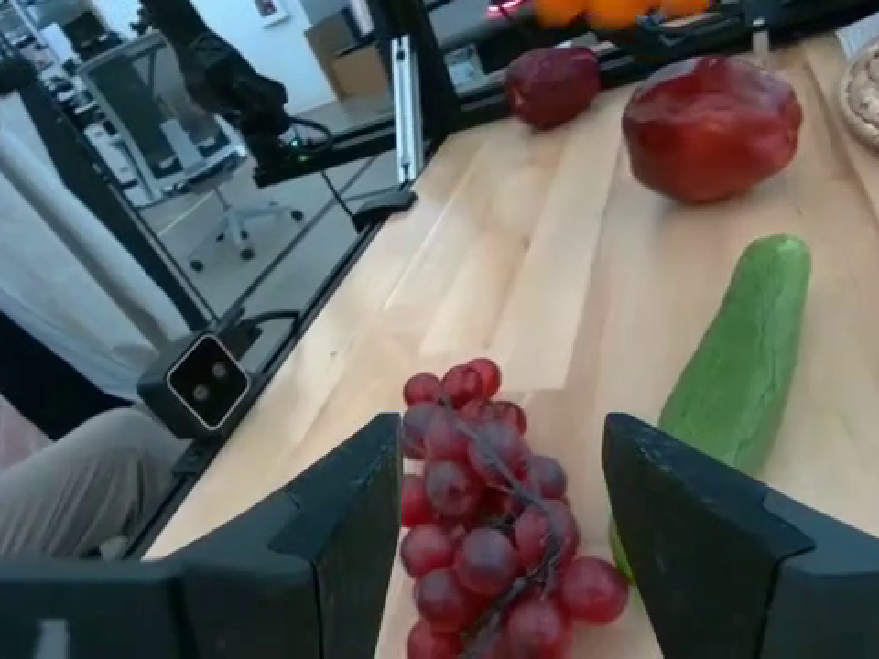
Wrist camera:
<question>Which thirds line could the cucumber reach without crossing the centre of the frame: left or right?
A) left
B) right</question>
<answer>B</answer>
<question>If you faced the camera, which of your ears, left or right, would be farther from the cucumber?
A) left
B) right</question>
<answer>B</answer>
